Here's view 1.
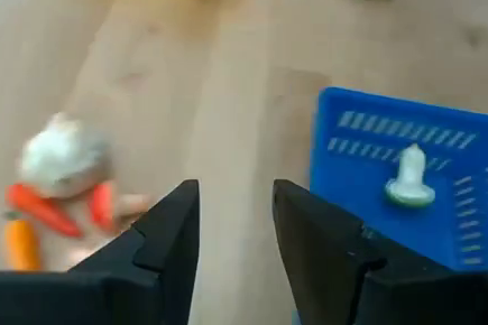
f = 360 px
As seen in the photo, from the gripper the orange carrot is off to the left.
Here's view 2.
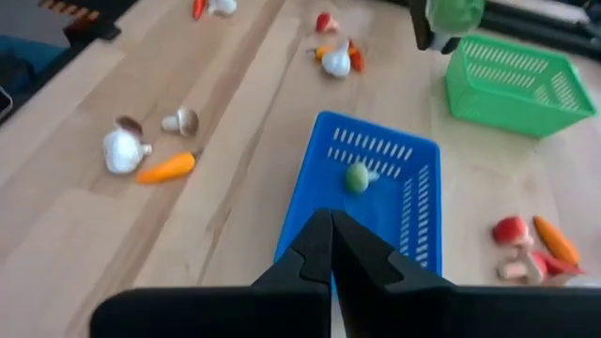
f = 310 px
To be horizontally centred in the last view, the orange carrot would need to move left.
